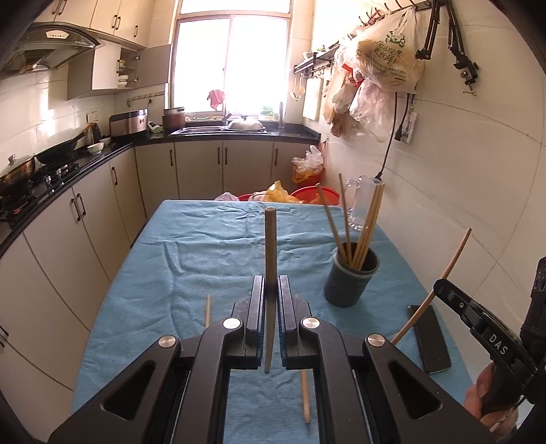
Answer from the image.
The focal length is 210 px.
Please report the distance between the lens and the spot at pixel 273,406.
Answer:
20.5 cm
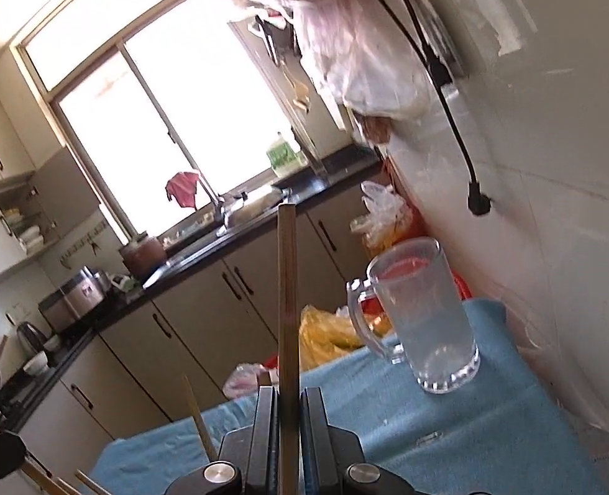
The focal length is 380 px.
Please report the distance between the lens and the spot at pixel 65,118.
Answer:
186.5 cm
